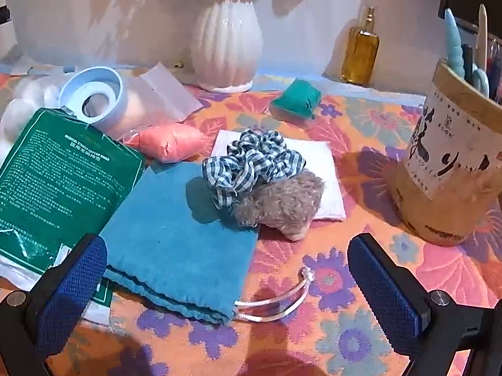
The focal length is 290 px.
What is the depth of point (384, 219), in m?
0.20
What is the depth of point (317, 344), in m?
0.13
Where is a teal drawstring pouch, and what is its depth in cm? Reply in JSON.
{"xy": [175, 243], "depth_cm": 16.4}
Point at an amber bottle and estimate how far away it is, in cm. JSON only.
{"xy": [360, 51], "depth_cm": 40.2}
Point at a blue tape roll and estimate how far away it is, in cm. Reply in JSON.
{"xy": [93, 98], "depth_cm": 26.0}
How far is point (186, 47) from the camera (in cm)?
44.8
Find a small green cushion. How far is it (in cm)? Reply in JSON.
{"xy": [297, 100], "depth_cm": 29.6}
